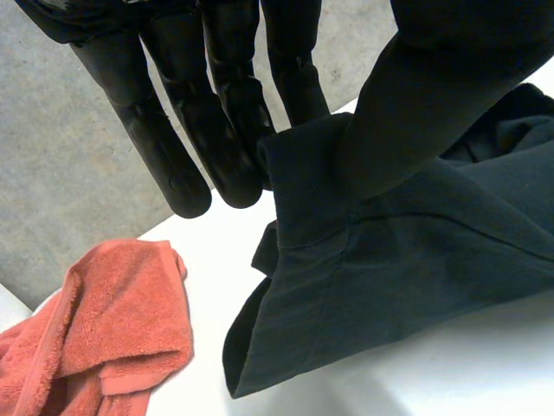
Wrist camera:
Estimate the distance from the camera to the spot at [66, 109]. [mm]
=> Around 576 mm
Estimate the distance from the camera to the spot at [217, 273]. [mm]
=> Around 418 mm
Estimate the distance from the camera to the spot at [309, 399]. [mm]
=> Around 233 mm
